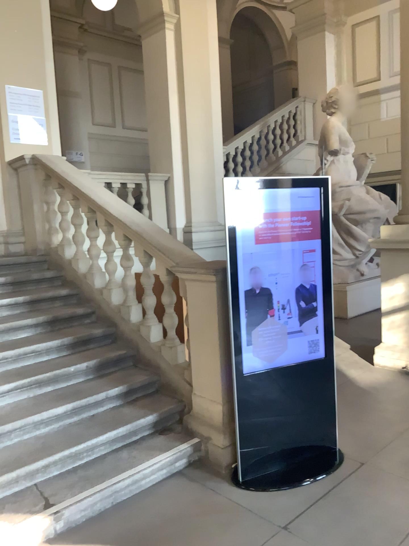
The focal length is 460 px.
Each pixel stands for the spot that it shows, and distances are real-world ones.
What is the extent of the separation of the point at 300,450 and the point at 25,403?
1.82 metres

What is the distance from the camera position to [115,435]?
2.93 meters

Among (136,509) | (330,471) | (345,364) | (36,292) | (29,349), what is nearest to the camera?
(136,509)

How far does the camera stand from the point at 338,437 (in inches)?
127

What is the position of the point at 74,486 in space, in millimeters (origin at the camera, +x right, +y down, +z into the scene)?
(-718, 1218, 2531)

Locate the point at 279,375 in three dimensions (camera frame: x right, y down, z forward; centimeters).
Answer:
(47, 68, 286)

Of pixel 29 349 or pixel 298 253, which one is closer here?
pixel 298 253

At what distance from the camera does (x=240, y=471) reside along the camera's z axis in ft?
8.77

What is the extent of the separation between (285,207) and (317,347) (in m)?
0.95

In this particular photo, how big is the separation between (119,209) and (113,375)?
136 centimetres

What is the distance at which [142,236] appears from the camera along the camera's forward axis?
3471 mm

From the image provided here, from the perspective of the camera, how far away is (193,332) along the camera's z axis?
10.0 feet

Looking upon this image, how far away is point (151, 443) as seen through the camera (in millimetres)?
2988

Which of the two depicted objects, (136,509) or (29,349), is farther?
(29,349)

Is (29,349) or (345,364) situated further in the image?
(345,364)

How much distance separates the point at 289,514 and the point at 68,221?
3.31 meters

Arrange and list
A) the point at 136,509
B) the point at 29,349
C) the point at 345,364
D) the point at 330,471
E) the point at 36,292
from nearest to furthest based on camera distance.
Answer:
the point at 136,509 < the point at 330,471 < the point at 29,349 < the point at 36,292 < the point at 345,364

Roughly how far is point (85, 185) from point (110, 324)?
128 cm

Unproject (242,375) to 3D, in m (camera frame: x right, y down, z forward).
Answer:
(0.24, 0.65, 2.73)

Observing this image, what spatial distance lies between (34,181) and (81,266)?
4.17ft

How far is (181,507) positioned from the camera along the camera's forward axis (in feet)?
8.24

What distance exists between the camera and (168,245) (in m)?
3.31

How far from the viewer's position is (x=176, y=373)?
11.2ft
